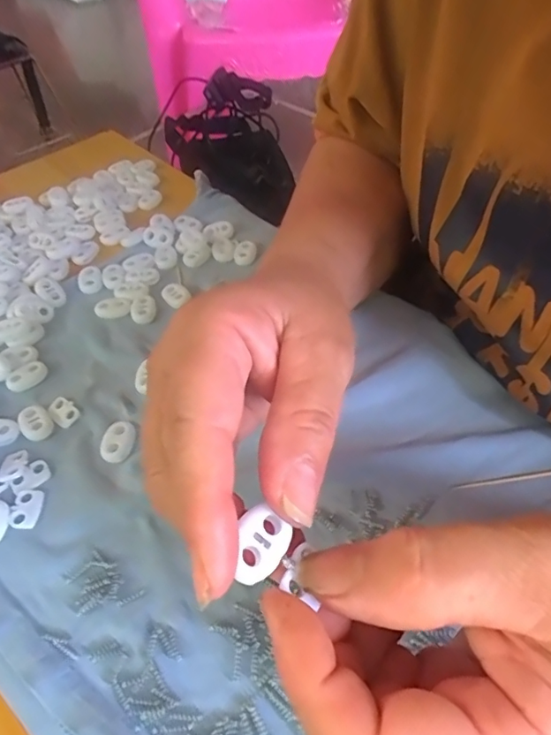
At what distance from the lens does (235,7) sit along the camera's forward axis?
49.06 inches

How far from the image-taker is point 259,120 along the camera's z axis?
0.73m

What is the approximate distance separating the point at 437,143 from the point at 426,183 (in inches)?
0.80

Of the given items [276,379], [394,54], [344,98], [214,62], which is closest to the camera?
[276,379]

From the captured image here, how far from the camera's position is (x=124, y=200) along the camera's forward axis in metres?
0.40

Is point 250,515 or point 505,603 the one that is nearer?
point 505,603

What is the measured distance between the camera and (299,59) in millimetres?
1066

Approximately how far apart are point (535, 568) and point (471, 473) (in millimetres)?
121

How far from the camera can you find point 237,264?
344mm

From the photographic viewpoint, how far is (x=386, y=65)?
271 millimetres

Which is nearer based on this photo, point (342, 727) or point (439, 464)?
point (342, 727)

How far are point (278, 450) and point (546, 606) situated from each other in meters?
0.07

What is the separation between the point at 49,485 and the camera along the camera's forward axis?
243 mm

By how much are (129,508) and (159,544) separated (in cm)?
2.3

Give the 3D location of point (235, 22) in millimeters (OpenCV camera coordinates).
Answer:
(-95, -812, 1188)

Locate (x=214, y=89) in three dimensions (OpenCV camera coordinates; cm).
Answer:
(-8.4, -37.8, 68.7)

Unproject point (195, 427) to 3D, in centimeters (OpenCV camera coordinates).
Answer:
(-2.1, 1.6, 13.3)

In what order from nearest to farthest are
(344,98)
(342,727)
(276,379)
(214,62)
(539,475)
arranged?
(342,727), (276,379), (539,475), (344,98), (214,62)

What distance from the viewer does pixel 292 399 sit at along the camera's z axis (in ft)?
0.49

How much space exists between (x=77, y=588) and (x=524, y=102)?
27.5cm

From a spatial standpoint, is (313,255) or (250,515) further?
(313,255)

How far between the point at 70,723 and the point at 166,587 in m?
0.05

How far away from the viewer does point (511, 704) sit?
0.10 metres
